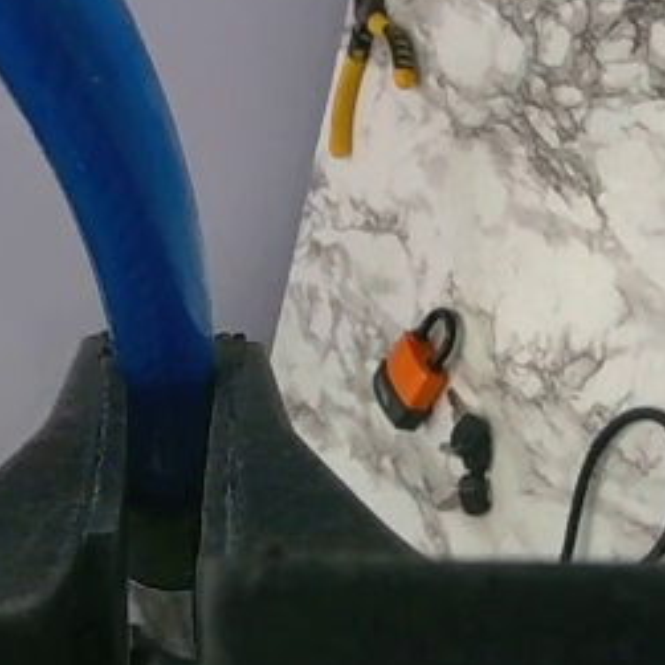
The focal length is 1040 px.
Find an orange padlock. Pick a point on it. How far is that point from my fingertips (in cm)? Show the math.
Where the fingertips would meet: at (192, 358), depth ≈ 14.9 cm
Orange padlock: at (411, 380), depth ≈ 60.0 cm
Ahead = object depth - fingertip depth = 60.0 - 14.9 = 45.1 cm
Right of the fingertips ≈ 10.9 cm
Down from the fingertips ≈ 7.2 cm
Straight-line distance = sqrt(ahead^2 + right^2 + down^2) = sqrt(45.1^2 + 10.9^2 + 7.2^2) = 47.0 cm
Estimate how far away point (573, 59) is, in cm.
52.5
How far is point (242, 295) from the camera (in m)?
0.908
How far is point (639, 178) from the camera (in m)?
0.467
